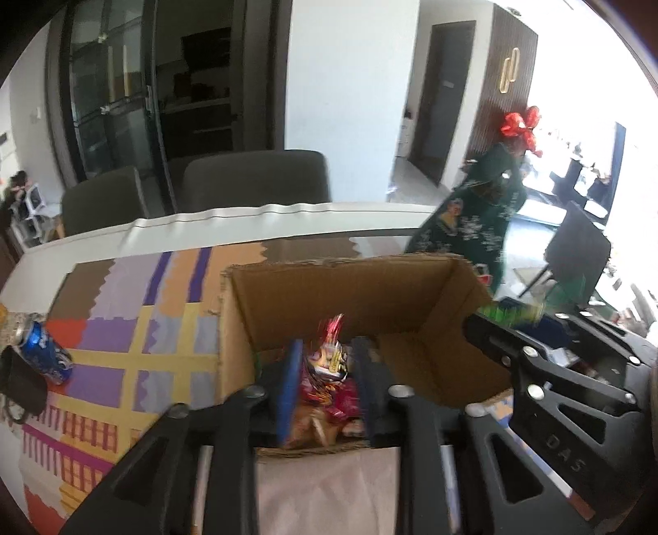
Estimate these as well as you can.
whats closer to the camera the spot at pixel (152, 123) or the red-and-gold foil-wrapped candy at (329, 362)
red-and-gold foil-wrapped candy at (329, 362)
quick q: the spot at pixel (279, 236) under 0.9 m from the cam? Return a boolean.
true
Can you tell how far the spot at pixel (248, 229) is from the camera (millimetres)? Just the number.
491
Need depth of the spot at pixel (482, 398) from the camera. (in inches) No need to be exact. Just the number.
8
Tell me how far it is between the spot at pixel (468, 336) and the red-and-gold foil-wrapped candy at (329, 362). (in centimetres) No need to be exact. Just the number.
8
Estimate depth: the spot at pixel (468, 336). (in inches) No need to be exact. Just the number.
5
